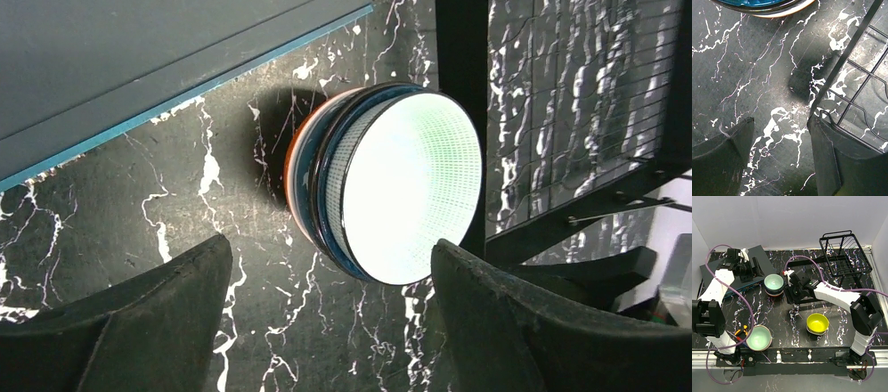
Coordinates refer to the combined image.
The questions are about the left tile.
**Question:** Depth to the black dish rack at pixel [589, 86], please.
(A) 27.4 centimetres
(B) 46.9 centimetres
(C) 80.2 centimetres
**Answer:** B

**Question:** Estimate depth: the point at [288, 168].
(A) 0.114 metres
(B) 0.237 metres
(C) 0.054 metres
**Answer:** B

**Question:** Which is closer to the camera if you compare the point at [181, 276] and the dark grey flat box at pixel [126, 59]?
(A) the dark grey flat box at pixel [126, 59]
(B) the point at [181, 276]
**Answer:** B

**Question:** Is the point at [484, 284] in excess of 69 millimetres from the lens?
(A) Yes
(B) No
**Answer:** A

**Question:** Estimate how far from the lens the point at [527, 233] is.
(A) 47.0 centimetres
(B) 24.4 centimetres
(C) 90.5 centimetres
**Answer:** A

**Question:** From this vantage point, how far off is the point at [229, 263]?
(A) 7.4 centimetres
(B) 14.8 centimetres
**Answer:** B

